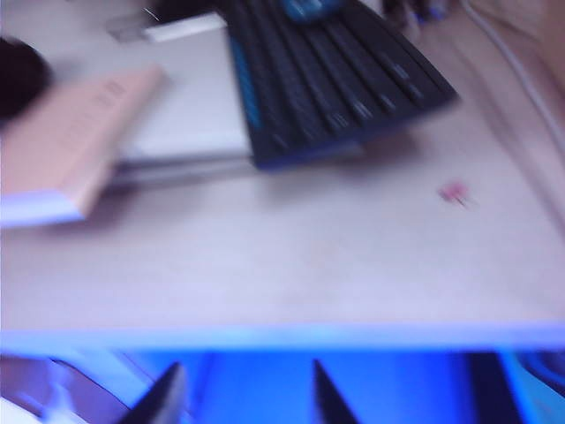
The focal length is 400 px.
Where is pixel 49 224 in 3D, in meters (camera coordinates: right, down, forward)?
(-0.251, 0.015, 0.427)

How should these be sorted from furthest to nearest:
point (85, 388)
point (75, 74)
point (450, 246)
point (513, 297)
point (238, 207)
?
1. point (85, 388)
2. point (75, 74)
3. point (238, 207)
4. point (450, 246)
5. point (513, 297)

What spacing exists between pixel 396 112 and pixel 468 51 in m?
0.246

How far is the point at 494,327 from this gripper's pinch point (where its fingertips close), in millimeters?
177

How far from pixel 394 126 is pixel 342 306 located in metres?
0.121

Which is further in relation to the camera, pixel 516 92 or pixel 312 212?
pixel 516 92

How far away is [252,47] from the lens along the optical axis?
405mm

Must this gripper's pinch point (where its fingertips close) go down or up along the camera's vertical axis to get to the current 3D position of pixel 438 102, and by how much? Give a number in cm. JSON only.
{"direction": "up", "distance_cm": 10.7}

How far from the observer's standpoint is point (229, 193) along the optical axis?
1.237 feet

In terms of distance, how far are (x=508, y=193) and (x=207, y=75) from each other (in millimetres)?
328

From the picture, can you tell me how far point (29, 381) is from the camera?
0.695 m

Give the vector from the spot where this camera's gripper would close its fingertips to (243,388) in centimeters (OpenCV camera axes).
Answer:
(-10.3, 40.9, 91.8)

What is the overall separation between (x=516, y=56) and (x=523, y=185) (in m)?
0.196

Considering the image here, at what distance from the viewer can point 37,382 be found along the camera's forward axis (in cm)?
70.8

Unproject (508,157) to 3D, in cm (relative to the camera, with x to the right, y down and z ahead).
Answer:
(16.8, -4.0, 30.8)

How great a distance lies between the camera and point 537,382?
0.419m

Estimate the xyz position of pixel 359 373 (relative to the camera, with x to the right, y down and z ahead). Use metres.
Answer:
(0.170, 0.383, 0.952)

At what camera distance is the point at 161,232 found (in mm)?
363

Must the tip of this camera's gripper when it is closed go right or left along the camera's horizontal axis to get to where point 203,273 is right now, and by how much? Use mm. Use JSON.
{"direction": "left", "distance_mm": 56}

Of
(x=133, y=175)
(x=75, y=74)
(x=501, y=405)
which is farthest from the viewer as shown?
(x=75, y=74)

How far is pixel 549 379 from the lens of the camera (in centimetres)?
41.6

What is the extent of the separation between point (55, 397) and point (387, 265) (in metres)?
0.741

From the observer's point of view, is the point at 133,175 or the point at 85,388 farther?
the point at 85,388

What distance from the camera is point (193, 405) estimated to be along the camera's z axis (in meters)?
0.998

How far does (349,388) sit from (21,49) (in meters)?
0.902

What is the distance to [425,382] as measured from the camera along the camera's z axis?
894 millimetres

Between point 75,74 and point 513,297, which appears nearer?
point 513,297
